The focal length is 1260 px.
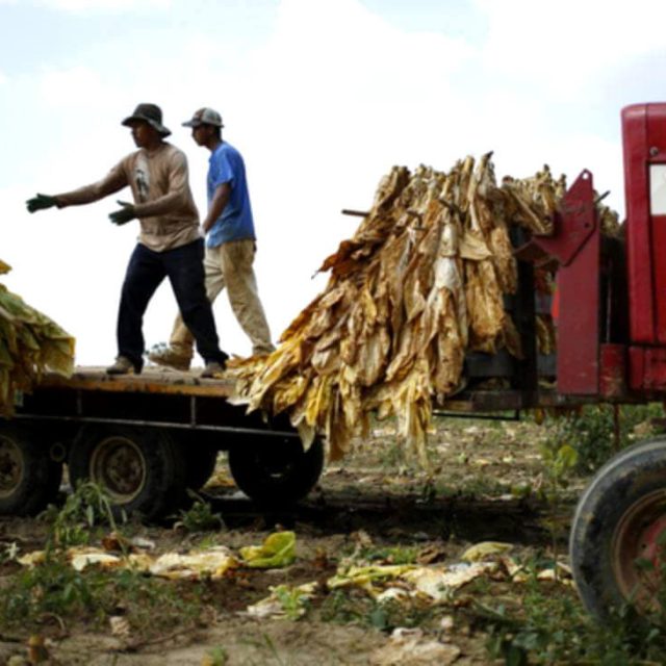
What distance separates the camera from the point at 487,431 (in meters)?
16.6

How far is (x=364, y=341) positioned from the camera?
26.1ft

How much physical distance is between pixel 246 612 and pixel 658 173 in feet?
9.76

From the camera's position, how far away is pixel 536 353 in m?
8.19

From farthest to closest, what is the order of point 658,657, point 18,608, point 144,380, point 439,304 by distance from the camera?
point 144,380, point 439,304, point 18,608, point 658,657

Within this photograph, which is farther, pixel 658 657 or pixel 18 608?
pixel 18 608

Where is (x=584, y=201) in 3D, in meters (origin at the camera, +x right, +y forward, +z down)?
(1.19, 5.96, -0.62)

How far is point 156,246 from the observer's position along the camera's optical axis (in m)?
9.92

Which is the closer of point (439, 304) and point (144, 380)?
point (439, 304)

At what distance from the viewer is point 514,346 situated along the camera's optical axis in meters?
7.98

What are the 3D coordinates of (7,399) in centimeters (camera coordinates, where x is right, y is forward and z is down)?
(-251, 972, 51)

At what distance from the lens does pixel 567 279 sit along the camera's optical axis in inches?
240

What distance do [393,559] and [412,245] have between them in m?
1.97

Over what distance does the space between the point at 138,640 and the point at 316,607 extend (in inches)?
37.3

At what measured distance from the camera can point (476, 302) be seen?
775 centimetres

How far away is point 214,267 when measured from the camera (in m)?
10.7

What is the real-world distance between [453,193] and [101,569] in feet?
10.4

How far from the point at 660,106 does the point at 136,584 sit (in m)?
3.59

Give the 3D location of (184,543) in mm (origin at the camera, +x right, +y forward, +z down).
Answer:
(-1028, 8734, 1460)

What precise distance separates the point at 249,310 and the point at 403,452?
404 centimetres

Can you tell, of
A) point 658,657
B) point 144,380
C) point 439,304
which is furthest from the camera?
point 144,380

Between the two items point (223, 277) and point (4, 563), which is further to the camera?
point (223, 277)

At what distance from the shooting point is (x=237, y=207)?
10.4 metres
